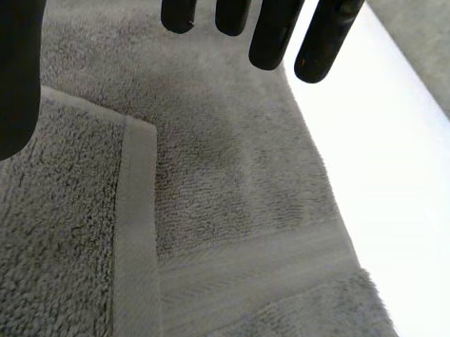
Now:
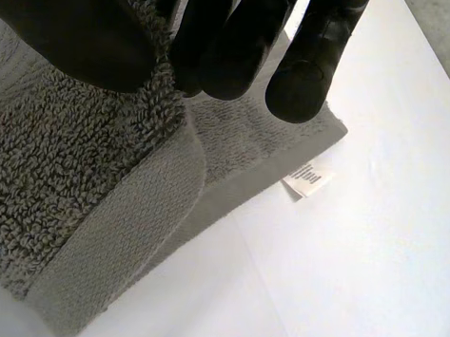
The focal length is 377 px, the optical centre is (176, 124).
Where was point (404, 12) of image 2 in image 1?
[442, 122]
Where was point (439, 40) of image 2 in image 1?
out of view
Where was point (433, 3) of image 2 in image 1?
out of view
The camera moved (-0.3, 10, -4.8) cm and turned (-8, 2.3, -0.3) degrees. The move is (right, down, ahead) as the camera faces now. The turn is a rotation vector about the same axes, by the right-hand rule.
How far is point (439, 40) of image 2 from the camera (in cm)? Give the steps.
Same point in image 1: out of view, so can't triangulate
Depth ≈ 58.3 cm
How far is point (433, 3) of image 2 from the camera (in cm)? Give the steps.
Same point in image 1: out of view, so can't triangulate
Depth ≈ 57.6 cm
